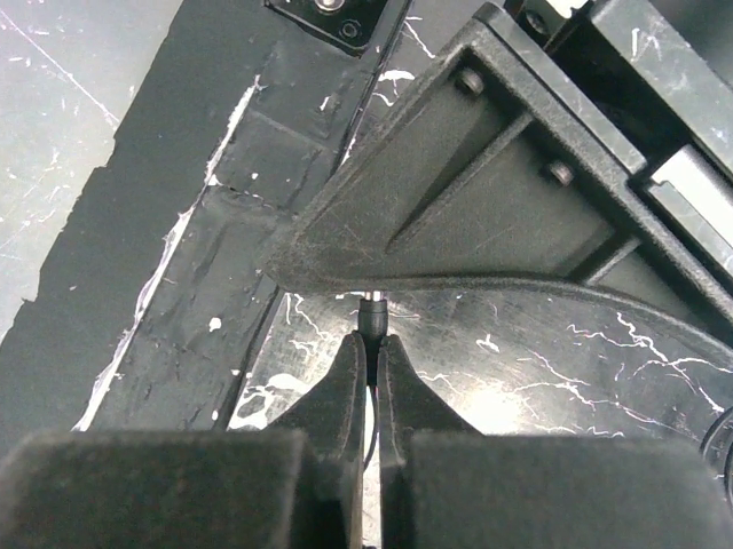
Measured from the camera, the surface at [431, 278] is 13 centimetres away.
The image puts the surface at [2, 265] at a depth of 26 centimetres.
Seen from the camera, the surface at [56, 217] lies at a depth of 27 centimetres.
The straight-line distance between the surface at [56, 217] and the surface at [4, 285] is 4 centimetres.
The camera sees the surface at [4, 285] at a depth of 26 centimetres.
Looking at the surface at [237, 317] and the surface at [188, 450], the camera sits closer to the surface at [188, 450].
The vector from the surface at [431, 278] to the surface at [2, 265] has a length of 25 centimetres.
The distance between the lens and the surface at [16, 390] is 26 centimetres.
